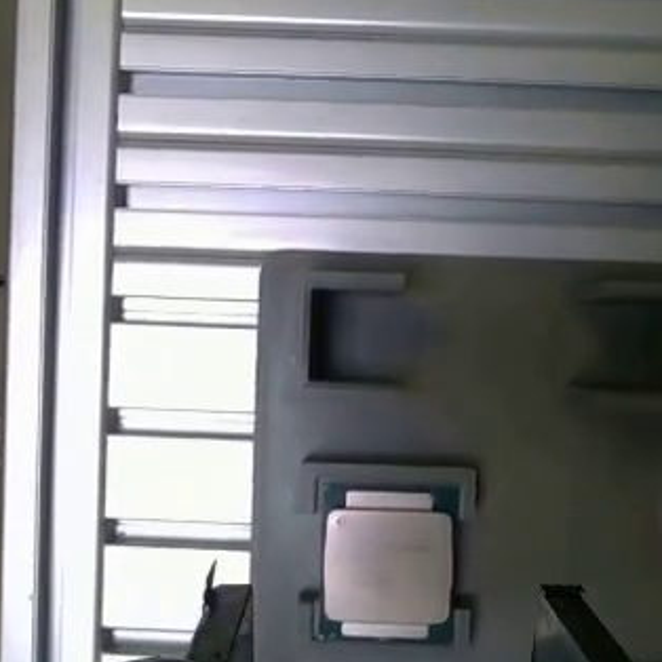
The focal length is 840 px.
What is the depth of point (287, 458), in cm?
28.8
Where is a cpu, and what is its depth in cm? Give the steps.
Position in the image: (386, 566)
Opposite edges: (387, 492), (387, 637)
Span in pixels = 637 − 492 = 145 px
True span ≈ 4.9 cm
Distance from the camera = focal length × true span ÷ span in pixels = 840 × 4.9 ÷ 145 = 28.4 cm
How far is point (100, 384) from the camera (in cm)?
29.6
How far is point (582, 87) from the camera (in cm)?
29.1
